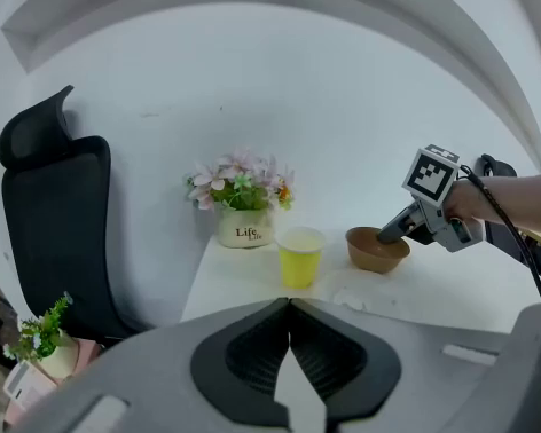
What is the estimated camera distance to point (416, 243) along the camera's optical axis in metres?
0.338

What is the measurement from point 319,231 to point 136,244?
1.658 ft

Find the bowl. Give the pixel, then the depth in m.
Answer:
(376, 250), 0.299 m

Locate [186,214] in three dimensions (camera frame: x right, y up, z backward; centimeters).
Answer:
(-21.9, 0.4, -43.2)

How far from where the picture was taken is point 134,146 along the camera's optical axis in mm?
356

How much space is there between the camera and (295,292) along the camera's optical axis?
9.37 inches

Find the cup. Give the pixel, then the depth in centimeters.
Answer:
(300, 258), 21.9 centimeters

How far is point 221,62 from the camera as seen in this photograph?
0.312 m

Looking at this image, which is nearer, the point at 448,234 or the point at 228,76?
the point at 448,234

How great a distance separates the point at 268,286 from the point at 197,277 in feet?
0.390

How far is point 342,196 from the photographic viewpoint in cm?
46.3

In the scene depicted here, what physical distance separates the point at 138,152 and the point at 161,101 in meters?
0.135

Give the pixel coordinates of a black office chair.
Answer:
(56, 226)

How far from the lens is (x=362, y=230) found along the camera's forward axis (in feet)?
1.022

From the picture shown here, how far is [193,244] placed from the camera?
46.2 cm

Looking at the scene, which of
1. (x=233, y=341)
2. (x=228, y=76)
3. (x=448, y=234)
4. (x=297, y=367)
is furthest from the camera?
(x=228, y=76)

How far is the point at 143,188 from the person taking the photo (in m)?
0.394

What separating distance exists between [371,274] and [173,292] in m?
0.570

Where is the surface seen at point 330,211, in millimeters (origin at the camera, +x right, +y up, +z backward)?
(172, 15, -476)

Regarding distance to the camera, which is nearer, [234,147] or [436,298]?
[436,298]
